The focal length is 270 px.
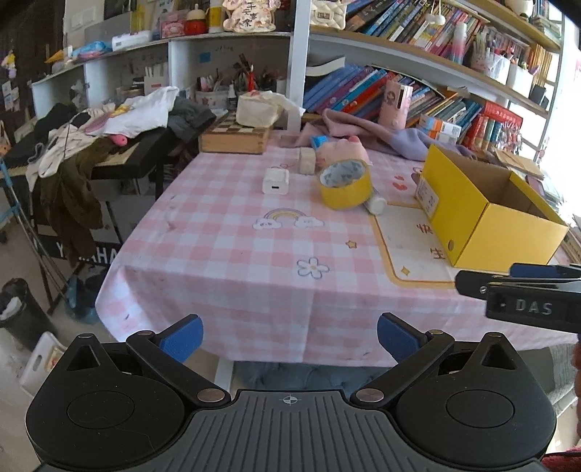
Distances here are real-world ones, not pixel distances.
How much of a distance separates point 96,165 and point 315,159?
0.531 meters

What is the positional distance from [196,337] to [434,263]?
35.0 centimetres

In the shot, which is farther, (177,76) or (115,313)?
(177,76)

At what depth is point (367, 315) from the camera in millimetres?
331

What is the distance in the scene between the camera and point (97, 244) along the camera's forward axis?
0.865 meters

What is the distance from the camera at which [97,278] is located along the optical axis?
1.053m

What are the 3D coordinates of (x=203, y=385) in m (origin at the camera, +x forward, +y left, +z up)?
(0.064, 0.024, -0.036)

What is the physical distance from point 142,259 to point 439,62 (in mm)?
916

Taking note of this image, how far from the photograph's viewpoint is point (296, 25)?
539mm

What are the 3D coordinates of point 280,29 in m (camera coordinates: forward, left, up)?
(0.593, 0.033, 0.644)

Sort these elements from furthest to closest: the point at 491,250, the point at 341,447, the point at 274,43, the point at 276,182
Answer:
the point at 274,43 → the point at 276,182 → the point at 491,250 → the point at 341,447

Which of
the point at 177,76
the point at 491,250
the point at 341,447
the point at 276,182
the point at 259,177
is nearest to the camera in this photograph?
the point at 341,447

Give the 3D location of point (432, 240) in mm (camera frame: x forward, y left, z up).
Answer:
(405, -231, 18)

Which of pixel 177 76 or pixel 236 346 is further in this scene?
pixel 177 76

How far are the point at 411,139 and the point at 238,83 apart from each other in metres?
0.613

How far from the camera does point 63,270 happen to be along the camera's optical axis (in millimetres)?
1012

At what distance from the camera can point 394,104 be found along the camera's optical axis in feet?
2.194

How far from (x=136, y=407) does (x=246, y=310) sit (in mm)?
294

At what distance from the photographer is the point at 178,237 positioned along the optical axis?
0.357 m

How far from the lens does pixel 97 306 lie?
33.3cm

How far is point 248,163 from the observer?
54.8 cm

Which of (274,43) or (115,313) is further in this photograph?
(274,43)

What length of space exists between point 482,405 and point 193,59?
1145mm
